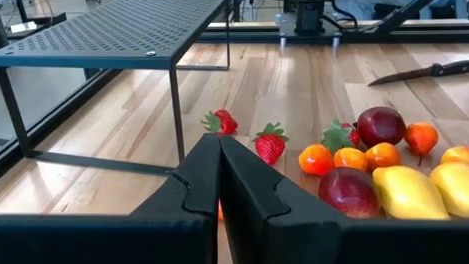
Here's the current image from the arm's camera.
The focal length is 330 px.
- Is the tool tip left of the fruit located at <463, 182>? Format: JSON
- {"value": true}
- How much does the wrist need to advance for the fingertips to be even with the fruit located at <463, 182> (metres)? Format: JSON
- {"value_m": 0.134}
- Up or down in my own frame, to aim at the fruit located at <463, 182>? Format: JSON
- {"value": "down"}
